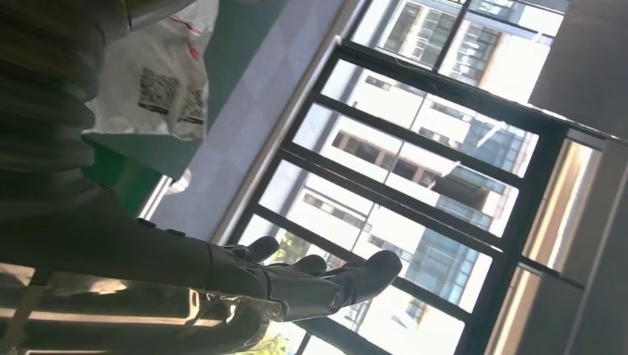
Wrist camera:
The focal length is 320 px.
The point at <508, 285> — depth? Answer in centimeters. 180.0 centimeters
